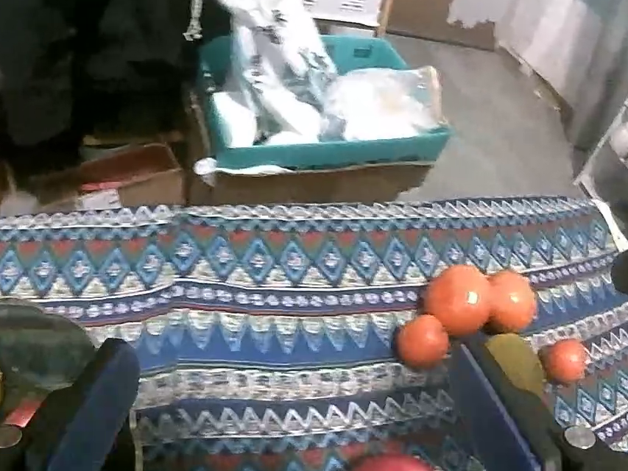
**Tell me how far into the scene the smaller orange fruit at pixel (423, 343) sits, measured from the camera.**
It's 367mm away.

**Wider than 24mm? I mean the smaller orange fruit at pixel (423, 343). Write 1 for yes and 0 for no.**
1

